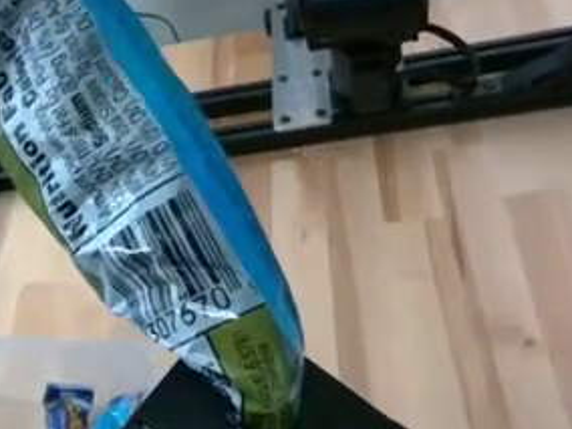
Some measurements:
Of pixel (x=137, y=192) and pixel (x=19, y=415), the one nearer the lens is pixel (x=137, y=192).
Relative to the camera, pixel (x=536, y=289) sits at a depth of 45.5 cm.
Depth-wise, of pixel (x=262, y=89) and pixel (x=111, y=254), the nearer is pixel (x=111, y=254).
distance from pixel (x=536, y=289) to pixel (x=262, y=89) is roughly 26.6 cm
A straight line from pixel (x=111, y=254) to pixel (x=309, y=73) would be 50.2 cm long.
